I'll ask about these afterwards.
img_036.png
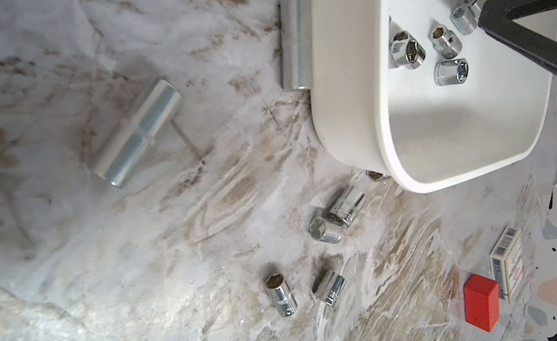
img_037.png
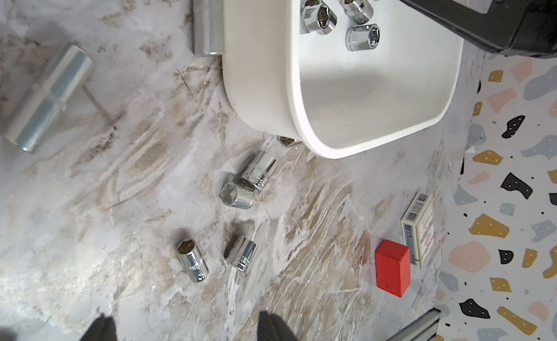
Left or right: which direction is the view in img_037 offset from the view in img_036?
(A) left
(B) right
B
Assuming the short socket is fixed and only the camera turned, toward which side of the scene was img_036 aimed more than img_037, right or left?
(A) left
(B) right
A
